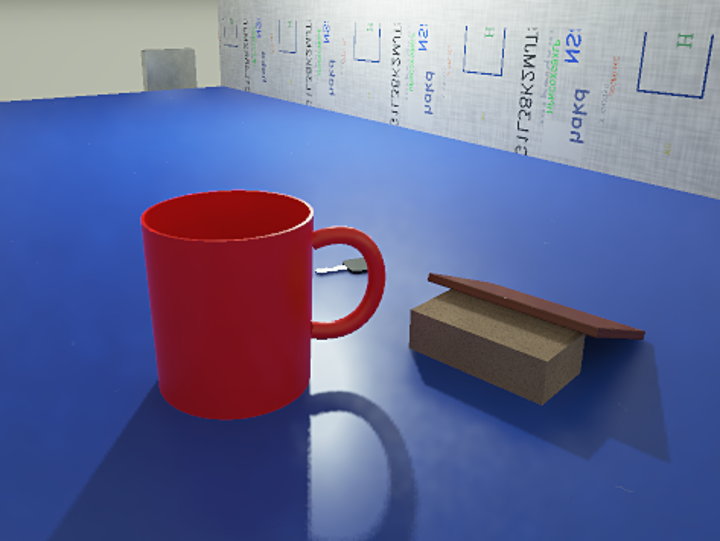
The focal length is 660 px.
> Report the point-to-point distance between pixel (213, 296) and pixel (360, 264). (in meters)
0.228 m
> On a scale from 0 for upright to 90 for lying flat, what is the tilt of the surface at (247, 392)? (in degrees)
1°
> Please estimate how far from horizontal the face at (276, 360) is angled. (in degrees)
89°
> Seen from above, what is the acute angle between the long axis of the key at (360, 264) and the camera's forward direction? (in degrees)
65°
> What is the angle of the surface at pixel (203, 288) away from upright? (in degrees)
1°
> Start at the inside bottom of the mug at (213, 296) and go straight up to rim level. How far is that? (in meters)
0.090 m
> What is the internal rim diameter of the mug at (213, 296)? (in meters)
0.085 m
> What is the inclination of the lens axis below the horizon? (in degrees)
22°
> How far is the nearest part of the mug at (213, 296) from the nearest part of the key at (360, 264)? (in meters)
0.110 m
